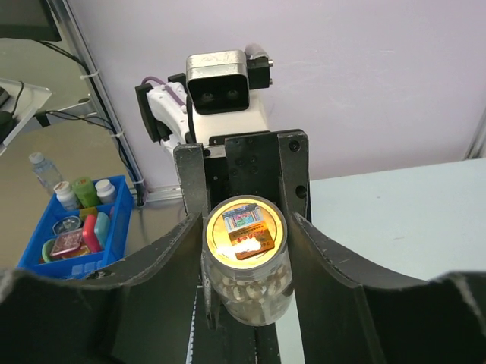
Q: How far the fingers are from the jar seen at (245,253)?
A: ~21 millimetres
